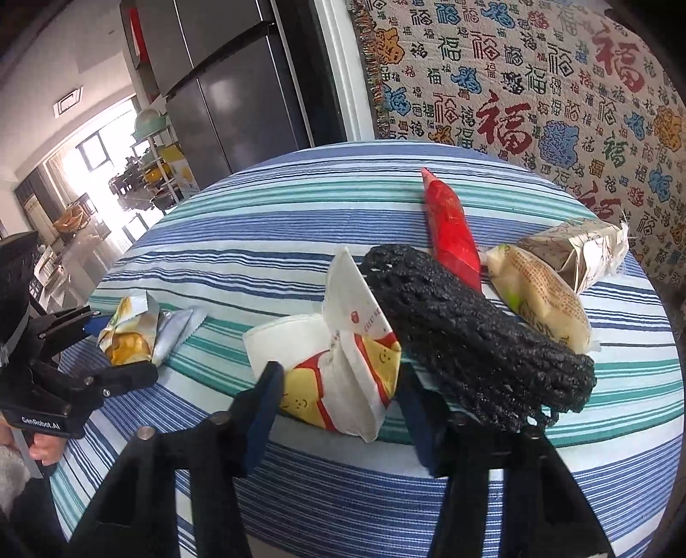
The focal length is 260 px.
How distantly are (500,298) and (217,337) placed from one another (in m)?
0.189

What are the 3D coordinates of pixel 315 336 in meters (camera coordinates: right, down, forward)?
(-0.012, 0.021, 0.141)

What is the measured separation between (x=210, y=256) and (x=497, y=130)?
546 mm

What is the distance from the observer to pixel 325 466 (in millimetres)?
103

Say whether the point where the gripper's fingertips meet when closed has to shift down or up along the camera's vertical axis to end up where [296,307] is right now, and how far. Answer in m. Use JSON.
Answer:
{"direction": "up", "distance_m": 0.030}

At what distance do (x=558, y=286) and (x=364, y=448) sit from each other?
0.135m

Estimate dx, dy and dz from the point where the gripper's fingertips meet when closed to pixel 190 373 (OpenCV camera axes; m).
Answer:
(-0.099, 0.014, 0.020)

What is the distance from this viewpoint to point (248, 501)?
94 mm

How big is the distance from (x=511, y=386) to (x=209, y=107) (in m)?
1.078

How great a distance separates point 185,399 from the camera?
0.449ft

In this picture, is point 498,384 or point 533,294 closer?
point 498,384

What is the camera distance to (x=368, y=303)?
109 mm

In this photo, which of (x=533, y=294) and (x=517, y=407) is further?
(x=533, y=294)

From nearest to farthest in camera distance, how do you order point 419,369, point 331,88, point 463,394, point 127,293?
point 463,394, point 419,369, point 127,293, point 331,88

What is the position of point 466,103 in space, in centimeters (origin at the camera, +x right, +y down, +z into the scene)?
(25.5, -38.1, 36.8)

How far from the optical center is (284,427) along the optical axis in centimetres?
11.9

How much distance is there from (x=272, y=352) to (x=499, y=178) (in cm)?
30.2

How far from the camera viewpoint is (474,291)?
98 millimetres

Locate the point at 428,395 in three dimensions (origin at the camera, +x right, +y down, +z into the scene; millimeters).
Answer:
(34, 37, 90)

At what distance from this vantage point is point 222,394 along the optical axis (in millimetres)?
136

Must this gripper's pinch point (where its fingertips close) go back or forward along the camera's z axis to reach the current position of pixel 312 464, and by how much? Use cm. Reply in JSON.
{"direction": "back", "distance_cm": 2.5}

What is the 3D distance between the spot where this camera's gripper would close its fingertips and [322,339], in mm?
20

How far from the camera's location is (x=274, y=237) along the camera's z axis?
22.8 cm

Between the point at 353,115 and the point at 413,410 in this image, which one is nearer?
the point at 413,410

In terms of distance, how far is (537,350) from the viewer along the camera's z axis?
69mm

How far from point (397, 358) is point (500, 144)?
21.17 inches

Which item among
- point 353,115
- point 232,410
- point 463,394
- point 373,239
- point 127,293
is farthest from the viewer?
point 353,115
